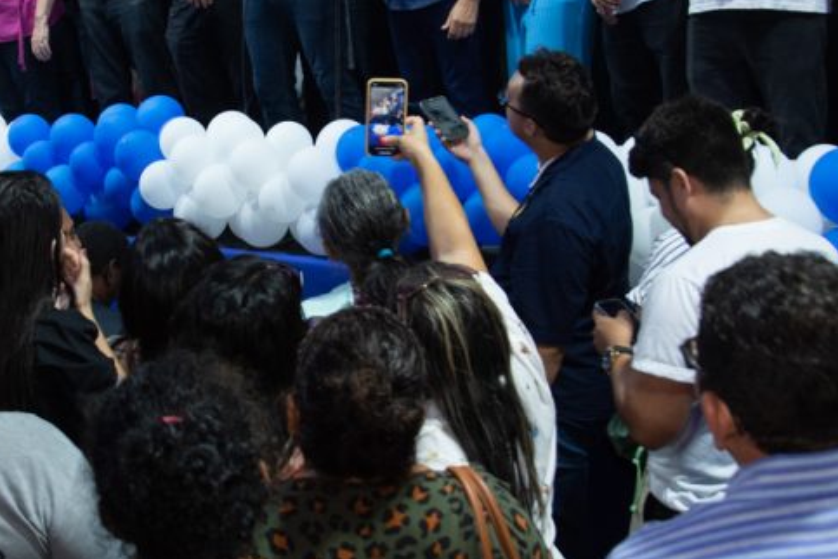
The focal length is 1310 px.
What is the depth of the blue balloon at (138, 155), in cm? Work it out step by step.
Edges: (119, 169), (157, 134)
True size ~ 18.6 cm
Size in pixels = sqrt((157 - 119)**2 + (169 - 134)**2) = 52 px
Depth = focal length * true size / size in pixels = 1310 * 18.6 / 52 = 468.6 cm
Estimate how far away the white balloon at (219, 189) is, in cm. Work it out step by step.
Edges: (221, 162), (221, 222)
True size ~ 20.2 cm
Size in pixels = 222 - 162 = 60 px
Depth = focal length * true size / size in pixels = 1310 * 20.2 / 60 = 441.0 cm
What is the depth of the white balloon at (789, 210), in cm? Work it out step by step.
Edges: (757, 194), (827, 223)
True size ~ 19.0 cm
Size in pixels = sqrt((827 - 757)**2 + (223 - 194)**2) = 76 px
Depth = focal length * true size / size in pixels = 1310 * 19.0 / 76 = 327.5 cm
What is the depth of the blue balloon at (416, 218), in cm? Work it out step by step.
Edges: (411, 186), (417, 253)
True size ~ 19.8 cm
Size in pixels = sqrt((417 - 411)**2 + (253 - 186)**2) = 67 px
Depth = focal length * true size / size in pixels = 1310 * 19.8 / 67 = 387.1 cm
